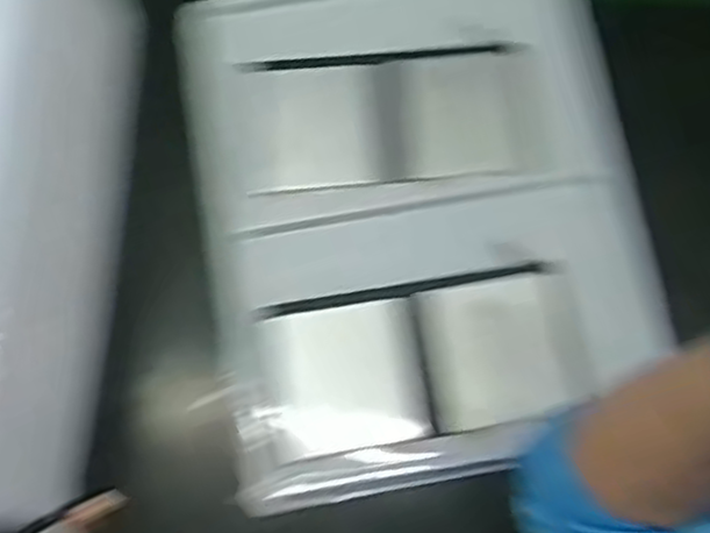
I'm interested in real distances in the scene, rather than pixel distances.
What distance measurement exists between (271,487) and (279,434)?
29 mm

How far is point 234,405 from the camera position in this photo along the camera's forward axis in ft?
1.629

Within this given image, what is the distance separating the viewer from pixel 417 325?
0.512 metres

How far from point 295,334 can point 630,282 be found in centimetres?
19.8

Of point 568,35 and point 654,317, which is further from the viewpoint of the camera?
point 568,35

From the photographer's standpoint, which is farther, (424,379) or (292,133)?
(292,133)

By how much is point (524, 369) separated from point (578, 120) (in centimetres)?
16.3

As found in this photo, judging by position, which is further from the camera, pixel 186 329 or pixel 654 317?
pixel 186 329

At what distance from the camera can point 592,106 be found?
1.797 feet

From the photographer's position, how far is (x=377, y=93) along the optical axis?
0.560m

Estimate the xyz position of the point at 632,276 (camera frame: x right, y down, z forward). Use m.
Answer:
(0.163, 0.006, 0.507)

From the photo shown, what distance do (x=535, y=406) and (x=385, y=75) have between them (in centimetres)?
23.0

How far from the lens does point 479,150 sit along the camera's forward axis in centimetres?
54.9

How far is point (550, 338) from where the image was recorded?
1.653 feet

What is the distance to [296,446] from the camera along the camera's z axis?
49.4 cm

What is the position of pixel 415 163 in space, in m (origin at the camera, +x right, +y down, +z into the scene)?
(0.038, -0.065, 0.551)

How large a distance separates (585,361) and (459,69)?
0.199m

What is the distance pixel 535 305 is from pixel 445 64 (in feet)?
0.541

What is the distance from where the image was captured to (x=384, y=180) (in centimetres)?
55.1

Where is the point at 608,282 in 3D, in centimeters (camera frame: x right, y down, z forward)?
(14.9, 0.9, 50.8)

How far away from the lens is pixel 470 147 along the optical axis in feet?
1.806
